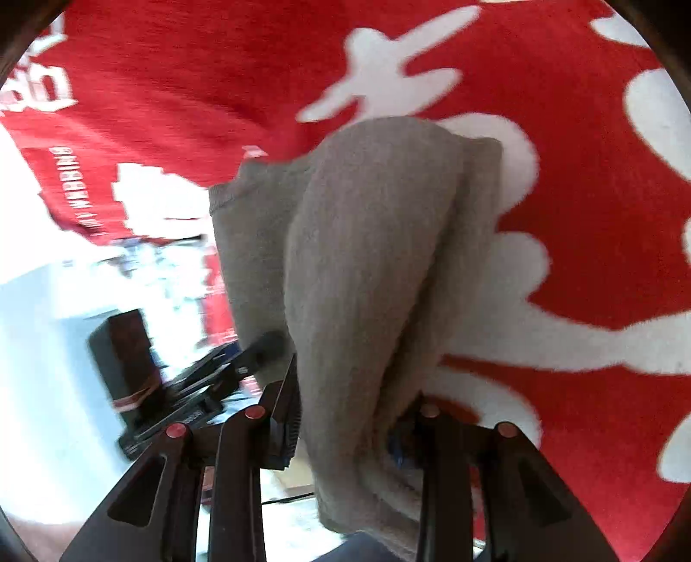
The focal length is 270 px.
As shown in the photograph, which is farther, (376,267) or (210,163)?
(210,163)

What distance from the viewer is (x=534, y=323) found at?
0.335 ft

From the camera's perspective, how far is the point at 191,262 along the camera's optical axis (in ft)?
2.499

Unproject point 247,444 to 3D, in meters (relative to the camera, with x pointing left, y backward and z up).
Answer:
(0.028, -0.064, -0.044)

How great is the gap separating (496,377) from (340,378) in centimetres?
8.9

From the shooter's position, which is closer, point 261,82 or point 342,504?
point 342,504

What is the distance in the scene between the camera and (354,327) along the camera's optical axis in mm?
87

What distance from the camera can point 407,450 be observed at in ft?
0.260

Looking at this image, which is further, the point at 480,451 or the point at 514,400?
the point at 514,400

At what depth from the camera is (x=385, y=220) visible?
0.278ft

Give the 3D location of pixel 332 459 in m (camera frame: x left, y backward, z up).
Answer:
(0.004, -0.089, -0.066)

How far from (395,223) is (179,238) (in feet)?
2.759

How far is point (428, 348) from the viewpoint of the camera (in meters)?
0.093

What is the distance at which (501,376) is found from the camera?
0.384 feet

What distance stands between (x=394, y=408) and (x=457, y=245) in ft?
0.212

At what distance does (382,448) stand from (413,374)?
1.27 inches

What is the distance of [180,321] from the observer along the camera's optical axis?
823 millimetres
